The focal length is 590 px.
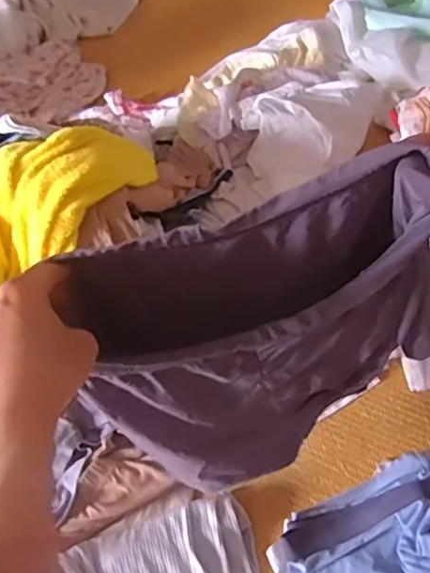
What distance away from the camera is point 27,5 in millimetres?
1401

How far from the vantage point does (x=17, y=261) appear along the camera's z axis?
79.2 cm

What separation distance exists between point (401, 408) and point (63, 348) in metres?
0.463

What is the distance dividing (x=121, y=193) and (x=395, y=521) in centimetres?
52.1

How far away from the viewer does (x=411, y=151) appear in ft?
1.227

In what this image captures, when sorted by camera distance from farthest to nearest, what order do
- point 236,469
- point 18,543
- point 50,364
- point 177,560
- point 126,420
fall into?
point 177,560 → point 236,469 → point 126,420 → point 50,364 → point 18,543

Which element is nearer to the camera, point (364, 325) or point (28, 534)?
point (28, 534)

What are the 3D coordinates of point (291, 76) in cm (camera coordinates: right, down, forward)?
(14.9, -39.0, 110.6)

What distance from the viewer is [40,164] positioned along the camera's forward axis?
785 mm

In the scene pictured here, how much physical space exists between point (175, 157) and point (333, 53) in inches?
16.83

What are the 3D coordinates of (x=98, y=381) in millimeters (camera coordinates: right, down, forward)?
(-77, 67, 431)

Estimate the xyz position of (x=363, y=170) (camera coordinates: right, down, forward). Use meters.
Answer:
(0.100, -0.077, 0.385)

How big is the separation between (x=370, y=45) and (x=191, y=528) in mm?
890

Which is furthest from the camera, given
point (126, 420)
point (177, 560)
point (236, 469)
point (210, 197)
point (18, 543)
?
point (210, 197)

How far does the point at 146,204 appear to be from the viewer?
2.789 feet

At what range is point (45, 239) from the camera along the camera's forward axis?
764 mm

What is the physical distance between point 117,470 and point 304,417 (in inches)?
9.37

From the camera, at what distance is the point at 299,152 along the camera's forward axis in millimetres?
922

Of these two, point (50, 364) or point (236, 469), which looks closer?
point (50, 364)

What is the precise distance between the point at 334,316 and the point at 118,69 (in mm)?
1171

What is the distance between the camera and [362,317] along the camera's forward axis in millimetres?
456

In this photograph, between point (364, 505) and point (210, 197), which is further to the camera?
point (210, 197)

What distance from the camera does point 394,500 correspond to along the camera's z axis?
575mm
